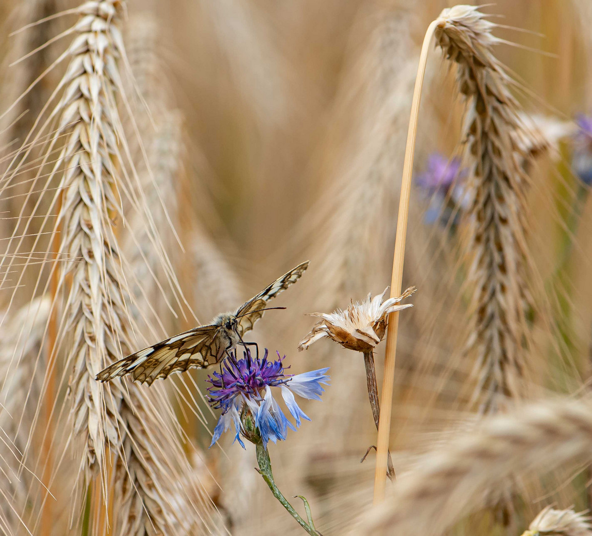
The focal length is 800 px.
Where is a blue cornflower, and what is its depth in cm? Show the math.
Position in the image: (258, 398)
Endpoints: (210, 403), (327, 382)
Span in pixels = √((327 − 210)² + (403 − 382)²) = 119 px
Physical span ≈ 2.3 cm
Depth = focal length × physical span ÷ span in pixels = 800 × 2.3 ÷ 119 = 15.5 cm
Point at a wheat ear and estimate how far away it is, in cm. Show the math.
Position in the image: (492, 204)
Endpoints: (474, 8), (497, 408)
Span in pixels = √((497 − 474)² + (408 − 8)²) = 401 px
Physical span ≈ 9.6 cm
Depth = focal length × physical span ÷ span in pixels = 800 × 9.6 ÷ 401 = 19.2 cm
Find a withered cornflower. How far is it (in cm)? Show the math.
Position in the image: (361, 338)
Endpoints: (355, 302), (390, 478)
Span in pixels = √((390 − 355)² + (478 − 302)²) = 179 px
Physical span ≈ 3.2 cm
Depth = focal length × physical span ÷ span in pixels = 800 × 3.2 ÷ 179 = 14.3 cm
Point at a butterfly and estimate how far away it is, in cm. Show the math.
Position in the image: (200, 339)
Endpoints: (98, 379), (306, 268)
Span in pixels = √((306 − 98)² + (379 − 268)²) = 236 px
Physical span ≈ 4.9 cm
Depth = focal length × physical span ÷ span in pixels = 800 × 4.9 ÷ 236 = 16.6 cm
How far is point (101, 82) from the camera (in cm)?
17.1
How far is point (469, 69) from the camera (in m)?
0.178
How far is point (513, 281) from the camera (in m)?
0.195
